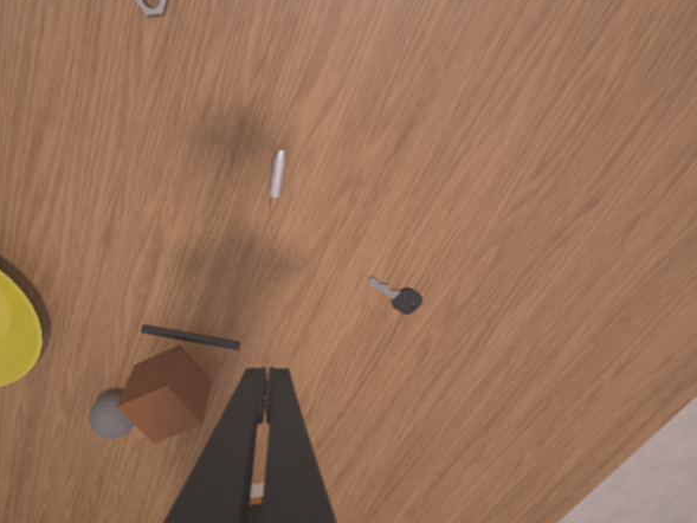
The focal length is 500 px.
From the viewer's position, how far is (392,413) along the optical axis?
18.73 inches

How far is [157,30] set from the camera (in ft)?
0.96

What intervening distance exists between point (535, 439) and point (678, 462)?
156.2 centimetres

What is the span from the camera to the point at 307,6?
0.29 metres

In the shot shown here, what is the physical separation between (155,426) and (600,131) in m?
0.40

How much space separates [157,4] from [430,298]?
0.933ft

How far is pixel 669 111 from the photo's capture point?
0.35 metres

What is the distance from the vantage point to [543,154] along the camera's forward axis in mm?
354

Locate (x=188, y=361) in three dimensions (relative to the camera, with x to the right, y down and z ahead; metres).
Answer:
(-0.138, 0.086, 0.416)

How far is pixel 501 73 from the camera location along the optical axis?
0.32 metres

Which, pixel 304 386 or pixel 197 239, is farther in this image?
pixel 304 386

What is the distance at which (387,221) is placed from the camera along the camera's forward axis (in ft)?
1.22

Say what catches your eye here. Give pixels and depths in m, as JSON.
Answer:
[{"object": "ball", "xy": [109, 417], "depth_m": 0.406}, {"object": "cube", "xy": [166, 394], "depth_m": 0.377}, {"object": "plug", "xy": [277, 176], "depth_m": 0.336}, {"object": "nut", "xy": [143, 1], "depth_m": 0.278}]

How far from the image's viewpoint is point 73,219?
0.35m

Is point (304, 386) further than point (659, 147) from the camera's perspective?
Yes

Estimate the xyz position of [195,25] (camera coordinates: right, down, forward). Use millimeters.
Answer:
(-93, -143, 292)

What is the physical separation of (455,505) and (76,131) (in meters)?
0.52
